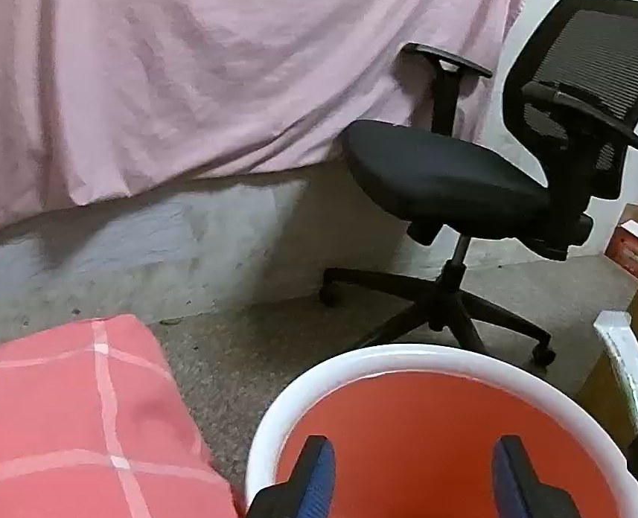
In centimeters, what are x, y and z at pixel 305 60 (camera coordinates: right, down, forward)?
(-4.3, -42.0, 90.6)

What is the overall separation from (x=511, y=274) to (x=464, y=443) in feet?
4.36

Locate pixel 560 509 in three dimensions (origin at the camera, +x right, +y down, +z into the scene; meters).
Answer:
(0.047, 0.050, 0.072)

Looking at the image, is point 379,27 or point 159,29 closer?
point 159,29

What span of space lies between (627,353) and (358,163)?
73.0 centimetres

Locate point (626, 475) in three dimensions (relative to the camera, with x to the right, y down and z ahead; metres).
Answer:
(0.222, 0.154, 0.250)

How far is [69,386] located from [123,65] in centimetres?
70.6

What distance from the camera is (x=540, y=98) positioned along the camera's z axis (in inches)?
20.94

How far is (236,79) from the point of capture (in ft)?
2.83

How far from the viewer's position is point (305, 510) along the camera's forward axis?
87 mm

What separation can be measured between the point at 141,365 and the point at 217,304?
34.12 inches

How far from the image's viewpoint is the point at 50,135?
71.4cm

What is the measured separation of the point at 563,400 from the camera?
0.32 m

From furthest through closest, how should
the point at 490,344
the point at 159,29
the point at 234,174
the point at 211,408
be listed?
the point at 490,344 > the point at 234,174 > the point at 211,408 > the point at 159,29

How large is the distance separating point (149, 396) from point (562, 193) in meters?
0.63

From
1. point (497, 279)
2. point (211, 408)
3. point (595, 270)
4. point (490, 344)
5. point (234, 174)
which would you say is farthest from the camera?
point (595, 270)

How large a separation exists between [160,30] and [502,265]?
1.38 metres

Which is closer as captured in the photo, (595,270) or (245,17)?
(245,17)

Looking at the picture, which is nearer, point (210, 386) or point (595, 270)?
point (210, 386)

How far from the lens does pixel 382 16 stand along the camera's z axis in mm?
914

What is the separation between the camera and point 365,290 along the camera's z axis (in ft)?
4.29

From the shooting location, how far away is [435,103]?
3.481 ft

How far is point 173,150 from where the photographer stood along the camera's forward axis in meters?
0.87
